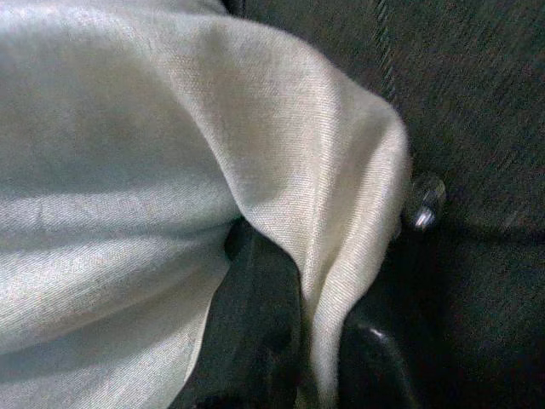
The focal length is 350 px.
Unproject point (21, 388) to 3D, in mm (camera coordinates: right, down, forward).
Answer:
(-57, 42, 79)

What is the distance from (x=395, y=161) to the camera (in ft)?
0.209

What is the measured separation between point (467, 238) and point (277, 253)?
0.043m

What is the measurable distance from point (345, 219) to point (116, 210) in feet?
0.151

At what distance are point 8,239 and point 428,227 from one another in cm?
8.8

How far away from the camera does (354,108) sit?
0.064 meters

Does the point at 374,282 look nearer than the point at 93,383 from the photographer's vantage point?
Yes

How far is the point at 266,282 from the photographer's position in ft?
0.204

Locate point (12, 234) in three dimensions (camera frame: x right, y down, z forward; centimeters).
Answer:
(-5.2, 0.7, 6.9)

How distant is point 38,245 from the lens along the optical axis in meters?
0.072

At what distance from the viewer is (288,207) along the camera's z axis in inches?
2.63

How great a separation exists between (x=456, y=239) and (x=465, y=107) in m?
0.028

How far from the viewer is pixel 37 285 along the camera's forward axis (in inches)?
2.72

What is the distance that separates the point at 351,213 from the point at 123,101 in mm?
46

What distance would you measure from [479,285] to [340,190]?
1.67 inches

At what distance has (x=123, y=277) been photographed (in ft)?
0.236

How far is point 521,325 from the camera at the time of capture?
0.075 m

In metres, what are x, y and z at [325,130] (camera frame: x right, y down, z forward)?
(0.009, -0.013, 0.063)

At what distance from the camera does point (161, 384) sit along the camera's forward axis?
7.7 cm
